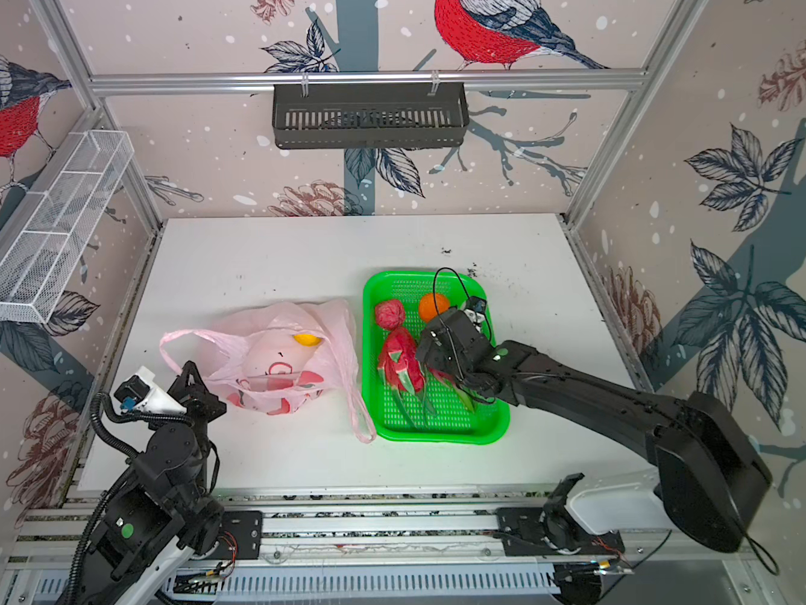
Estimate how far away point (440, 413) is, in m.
0.883
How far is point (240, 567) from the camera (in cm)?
72.1
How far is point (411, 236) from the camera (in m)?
1.250
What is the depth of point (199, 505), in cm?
65.6
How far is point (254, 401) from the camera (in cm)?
76.0
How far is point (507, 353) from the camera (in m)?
0.629
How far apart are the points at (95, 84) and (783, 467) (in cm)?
142.4
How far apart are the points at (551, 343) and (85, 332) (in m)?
1.046
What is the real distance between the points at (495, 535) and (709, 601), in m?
0.328
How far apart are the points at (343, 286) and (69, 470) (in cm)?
68.2
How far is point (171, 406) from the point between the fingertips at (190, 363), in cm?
11.0
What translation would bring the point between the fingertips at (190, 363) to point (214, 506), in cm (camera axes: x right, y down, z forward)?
5.9, 20.1, -6.3
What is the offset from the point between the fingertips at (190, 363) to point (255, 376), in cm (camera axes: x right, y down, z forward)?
6.6, 8.2, 22.1
